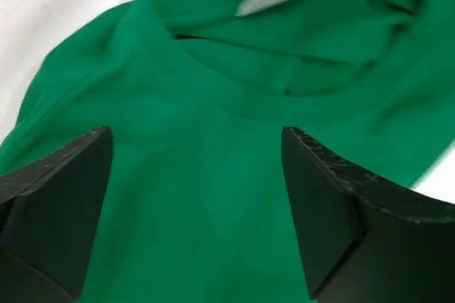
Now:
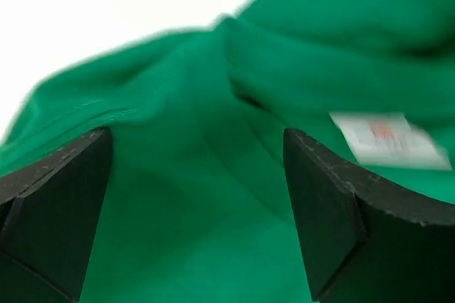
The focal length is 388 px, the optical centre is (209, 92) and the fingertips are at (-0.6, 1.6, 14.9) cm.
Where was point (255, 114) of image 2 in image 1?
[191, 44]
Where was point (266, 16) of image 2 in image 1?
out of view
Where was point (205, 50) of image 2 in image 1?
[141, 12]
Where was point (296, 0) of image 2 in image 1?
out of view
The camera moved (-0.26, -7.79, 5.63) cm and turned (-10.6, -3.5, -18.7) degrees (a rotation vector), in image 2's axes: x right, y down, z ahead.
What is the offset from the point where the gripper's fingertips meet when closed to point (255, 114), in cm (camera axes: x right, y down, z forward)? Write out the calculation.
Same point in image 1: (191, 44)
Lens distortion: small
Corrected for the turn = (191, 44) rotated by (10.6, 3.5, 18.7) degrees = (243, -30)
Disparity in y = -30 - 114 = -144 px
Pixels from centre = -30 - 92 = -122 px
Depth = (focal length · move down - pixels from centre · move ahead) / disparity = (388 · (-7.79) - (-122) · 5.63) / (-144) = (-3022.52 - (-686.86)) / (-144) = -2335.66 / (-144) = 16.2 cm
Right of the camera = (x - centre x) · depth / focal length = (255 - 209) · 16.2 / 388 = 1.9 cm
Down from the camera = (y - centre y) · depth / focal length = (114 - 92) · 16.2 / 388 = 0.9 cm
Offset = (right, down, depth) - fingertips = (1.9, 0.9, 16.2) - (-0.6, 1.6, 14.9) = (2.5, -0.7, 1.3) cm
Is that point where the fingertips would close? maybe
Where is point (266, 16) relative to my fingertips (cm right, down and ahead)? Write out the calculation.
Same point in image 1: out of view, so can't triangulate
Depth ≈ 16.3 cm
Right of the camera = (x - centre x) · depth / focal length = (266 - 209) · 16.3 / 388 = 2.4 cm
Down from the camera = (y - centre y) · depth / focal length = (16 - 92) · 16.3 / 388 = -3.2 cm
Offset = (right, down, depth) - fingertips = (2.4, -3.2, 16.3) - (-0.6, 1.6, 14.9) = (3.0, -4.8, 1.4) cm
Is that point where the fingertips would close? no
